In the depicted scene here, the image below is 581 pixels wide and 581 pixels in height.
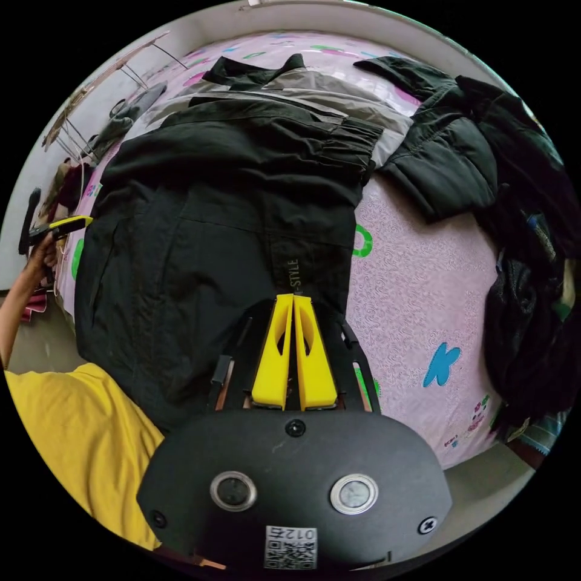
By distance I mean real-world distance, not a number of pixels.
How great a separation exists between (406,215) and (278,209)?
0.695 ft

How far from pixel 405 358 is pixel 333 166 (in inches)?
11.80

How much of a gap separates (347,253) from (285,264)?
0.244 feet

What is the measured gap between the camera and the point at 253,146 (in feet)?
0.605

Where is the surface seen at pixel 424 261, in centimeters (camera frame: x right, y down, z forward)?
(21.6, -5.8, 22.2)

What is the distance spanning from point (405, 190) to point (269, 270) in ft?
0.822

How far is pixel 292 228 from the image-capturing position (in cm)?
19.2

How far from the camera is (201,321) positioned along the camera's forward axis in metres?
0.212

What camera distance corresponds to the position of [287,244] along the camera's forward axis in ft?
0.638

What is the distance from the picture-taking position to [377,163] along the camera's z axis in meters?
0.193

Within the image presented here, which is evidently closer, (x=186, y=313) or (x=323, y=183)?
(x=323, y=183)

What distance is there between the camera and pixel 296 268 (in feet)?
0.645

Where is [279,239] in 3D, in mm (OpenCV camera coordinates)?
(-14, -68, 196)

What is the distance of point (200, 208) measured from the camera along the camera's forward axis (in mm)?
212

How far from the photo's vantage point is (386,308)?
232 millimetres

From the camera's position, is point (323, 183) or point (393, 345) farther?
point (393, 345)

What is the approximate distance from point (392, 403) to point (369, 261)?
241 mm

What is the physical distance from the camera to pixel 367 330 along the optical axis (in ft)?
0.772

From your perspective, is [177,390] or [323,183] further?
[177,390]

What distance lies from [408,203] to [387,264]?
0.119 metres

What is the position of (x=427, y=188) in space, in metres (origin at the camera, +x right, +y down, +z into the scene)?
(0.218, -0.173, 0.184)
